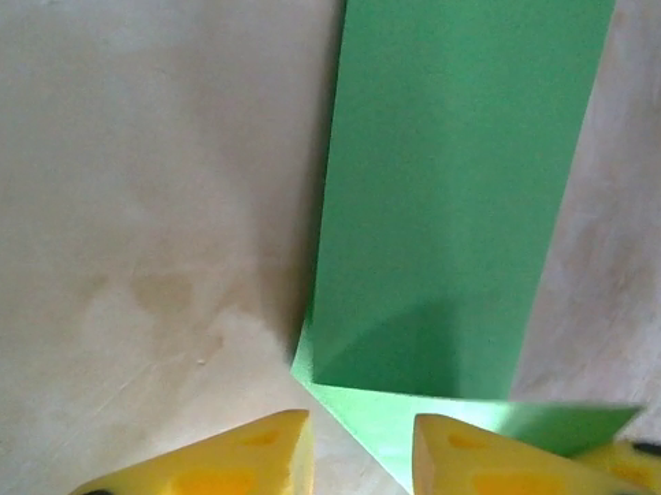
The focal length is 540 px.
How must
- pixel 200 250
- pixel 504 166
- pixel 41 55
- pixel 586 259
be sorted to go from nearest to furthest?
pixel 41 55 < pixel 200 250 < pixel 504 166 < pixel 586 259

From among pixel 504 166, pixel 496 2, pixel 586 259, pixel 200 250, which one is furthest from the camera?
pixel 586 259

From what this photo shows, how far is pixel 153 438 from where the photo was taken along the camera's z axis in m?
0.094

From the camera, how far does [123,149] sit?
0.076 m

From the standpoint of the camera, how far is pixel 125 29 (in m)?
0.071

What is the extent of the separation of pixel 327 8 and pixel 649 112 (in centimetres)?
16.0

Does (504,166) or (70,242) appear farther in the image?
(504,166)

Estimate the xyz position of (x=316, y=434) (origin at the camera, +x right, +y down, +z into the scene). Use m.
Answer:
(-0.003, 0.043, 0.124)

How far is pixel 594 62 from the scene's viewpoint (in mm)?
154

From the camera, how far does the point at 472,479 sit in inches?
2.65

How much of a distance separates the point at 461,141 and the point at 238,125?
0.192 ft

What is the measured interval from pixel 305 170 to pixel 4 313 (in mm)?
51

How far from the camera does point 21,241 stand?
0.071 m

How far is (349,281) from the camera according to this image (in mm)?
113

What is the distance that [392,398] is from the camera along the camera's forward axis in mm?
134

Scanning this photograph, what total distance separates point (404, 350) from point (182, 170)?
75 millimetres

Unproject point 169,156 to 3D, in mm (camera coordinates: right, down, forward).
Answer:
(-24, -13, 80)

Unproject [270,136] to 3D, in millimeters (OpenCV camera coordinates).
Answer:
(-10, -19, 90)

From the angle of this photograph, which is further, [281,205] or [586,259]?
[586,259]

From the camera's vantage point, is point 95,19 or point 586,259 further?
point 586,259

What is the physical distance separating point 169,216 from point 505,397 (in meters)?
0.143

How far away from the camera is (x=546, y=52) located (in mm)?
135

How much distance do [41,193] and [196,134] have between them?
0.074ft
